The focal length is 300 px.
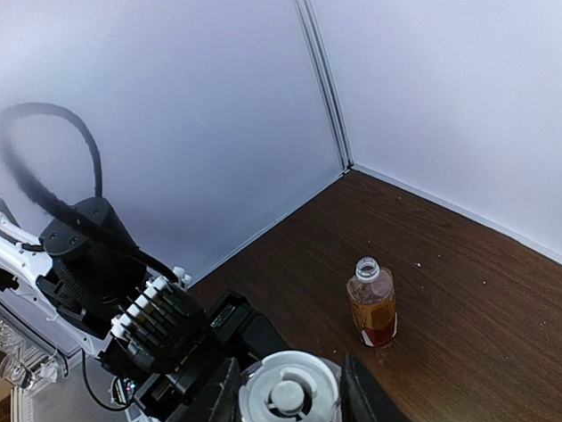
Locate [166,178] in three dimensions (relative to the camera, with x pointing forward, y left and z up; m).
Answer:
(0.633, 0.253, 0.070)

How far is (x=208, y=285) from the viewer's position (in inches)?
27.30

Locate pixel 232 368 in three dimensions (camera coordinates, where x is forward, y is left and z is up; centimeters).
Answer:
(8.3, 1.5, -4.8)

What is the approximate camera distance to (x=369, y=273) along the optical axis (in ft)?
1.212

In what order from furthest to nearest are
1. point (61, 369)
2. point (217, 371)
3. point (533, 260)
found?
point (61, 369), point (533, 260), point (217, 371)

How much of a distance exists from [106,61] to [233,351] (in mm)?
570

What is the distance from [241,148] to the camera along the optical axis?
0.716m

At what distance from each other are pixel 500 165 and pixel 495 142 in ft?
0.159

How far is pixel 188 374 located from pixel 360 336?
1.254 ft

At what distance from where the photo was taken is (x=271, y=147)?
760 mm

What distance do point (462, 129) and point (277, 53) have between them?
459 mm

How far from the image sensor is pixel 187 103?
1.964 feet

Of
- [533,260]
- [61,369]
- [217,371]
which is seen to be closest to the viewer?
[217,371]

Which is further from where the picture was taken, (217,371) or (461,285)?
(461,285)

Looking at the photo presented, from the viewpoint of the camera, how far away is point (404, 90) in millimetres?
586

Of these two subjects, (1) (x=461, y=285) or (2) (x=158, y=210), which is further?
(2) (x=158, y=210)

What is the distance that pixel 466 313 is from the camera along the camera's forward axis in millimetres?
435

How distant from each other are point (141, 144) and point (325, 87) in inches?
19.59

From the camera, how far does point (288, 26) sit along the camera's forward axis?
2.146ft

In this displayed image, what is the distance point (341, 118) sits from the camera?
32.43 inches

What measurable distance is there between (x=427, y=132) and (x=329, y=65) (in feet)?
1.042

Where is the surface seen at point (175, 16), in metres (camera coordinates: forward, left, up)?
(0.507, 0.217, 0.397)
